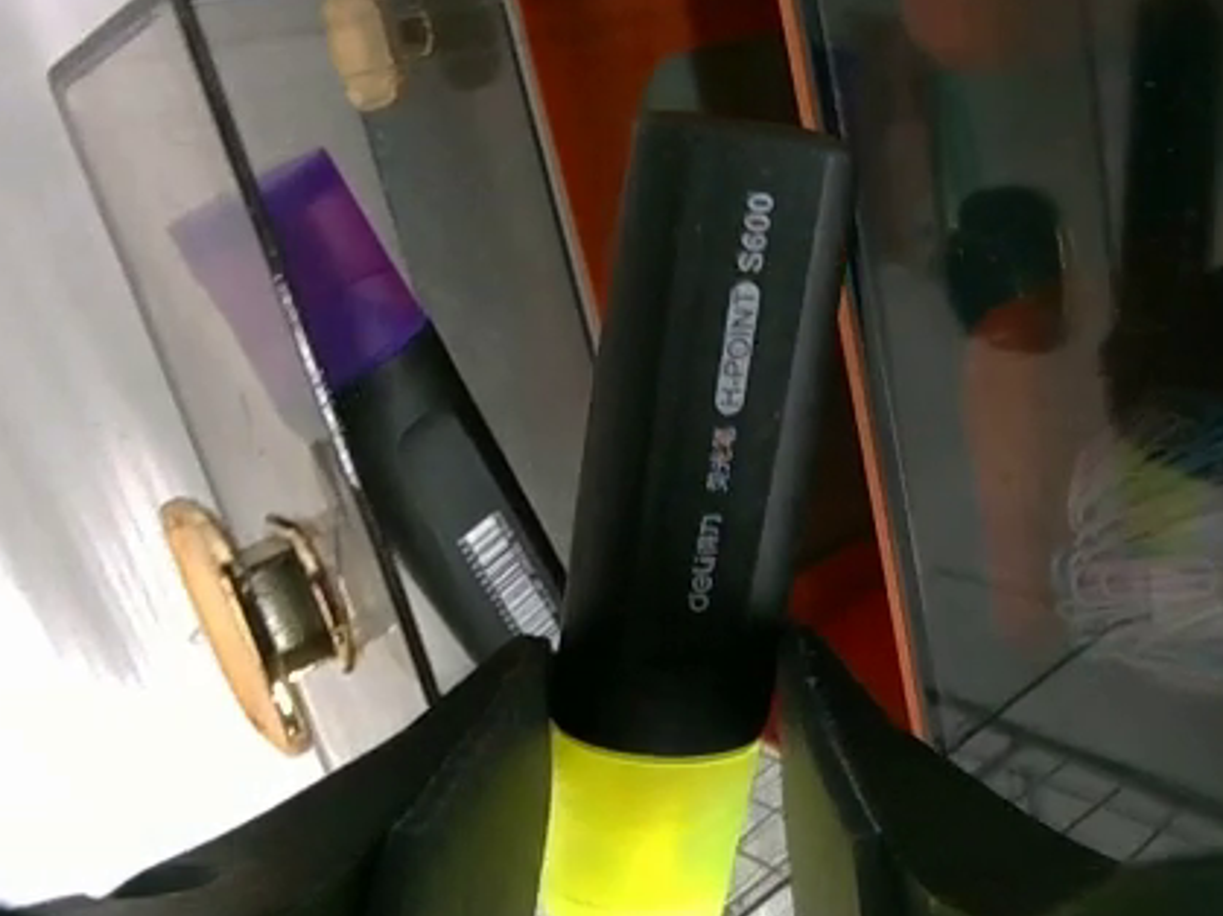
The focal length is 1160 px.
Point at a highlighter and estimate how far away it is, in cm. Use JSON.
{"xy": [716, 348], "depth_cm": 11.9}
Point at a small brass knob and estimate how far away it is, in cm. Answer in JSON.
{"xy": [269, 599], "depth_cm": 15.7}
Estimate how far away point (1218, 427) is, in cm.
14.3
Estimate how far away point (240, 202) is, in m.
0.122
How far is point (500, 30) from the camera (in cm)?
22.0
